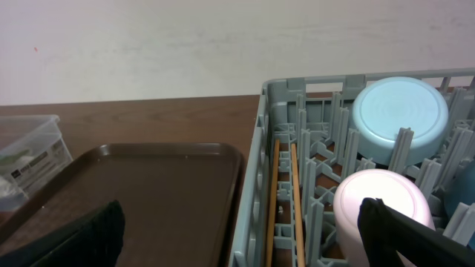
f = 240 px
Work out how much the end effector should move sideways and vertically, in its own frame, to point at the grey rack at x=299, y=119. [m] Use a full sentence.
The alignment correction needed for the grey rack at x=299, y=119 in the tool frame is 0.101 metres to the right and 0.069 metres down.
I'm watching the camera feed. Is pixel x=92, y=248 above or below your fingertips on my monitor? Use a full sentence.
Pixel x=92, y=248 appears below the fingertips in the photo.
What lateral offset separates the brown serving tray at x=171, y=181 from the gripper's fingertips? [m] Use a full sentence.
The off-center distance of the brown serving tray at x=171, y=181 from the gripper centerline is 0.101 metres to the left.
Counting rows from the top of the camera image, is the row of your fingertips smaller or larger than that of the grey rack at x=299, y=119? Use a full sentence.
The row number is larger for the fingertips.
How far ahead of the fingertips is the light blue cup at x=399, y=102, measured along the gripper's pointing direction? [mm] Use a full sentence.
Measured along the approach axis, the fingertips are short of the light blue cup at x=399, y=102 by 210 millimetres.
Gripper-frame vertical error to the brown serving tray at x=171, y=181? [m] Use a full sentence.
The TCP, moving up or down in the gripper frame to center on the brown serving tray at x=171, y=181, needs to go 0.151 metres down.
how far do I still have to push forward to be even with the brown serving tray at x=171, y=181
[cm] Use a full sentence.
Counting only the direction the gripper points, the brown serving tray at x=171, y=181 is ahead of the jaw tips by 23.4 centimetres.
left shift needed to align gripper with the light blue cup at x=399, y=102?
no
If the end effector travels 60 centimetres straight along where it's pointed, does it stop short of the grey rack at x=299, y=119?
no
